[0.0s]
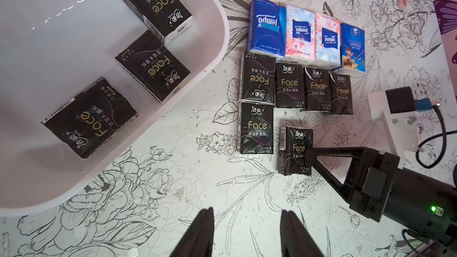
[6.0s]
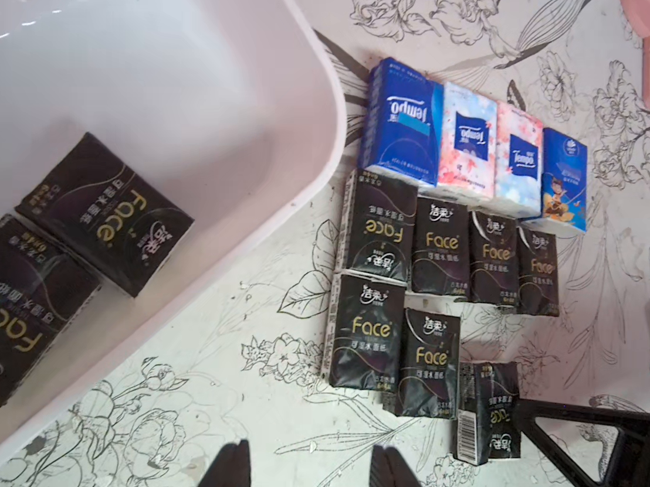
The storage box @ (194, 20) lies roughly 9.3 inches from the fingertips.
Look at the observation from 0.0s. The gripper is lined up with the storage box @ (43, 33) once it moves 8.3 inches to the left and 2.6 inches up.
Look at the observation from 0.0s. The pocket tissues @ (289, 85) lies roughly 8.1 inches from the fingertips.
